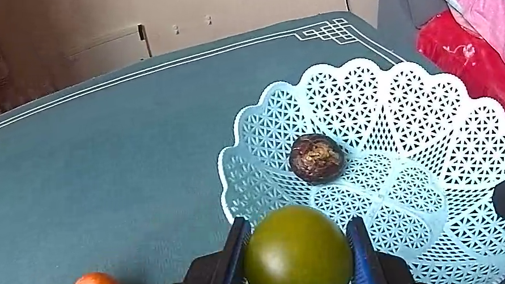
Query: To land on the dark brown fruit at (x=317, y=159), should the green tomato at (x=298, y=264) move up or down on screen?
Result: up
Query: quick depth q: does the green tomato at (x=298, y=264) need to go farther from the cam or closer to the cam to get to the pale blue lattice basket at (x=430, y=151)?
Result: farther
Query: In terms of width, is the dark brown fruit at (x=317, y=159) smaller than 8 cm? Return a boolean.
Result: true
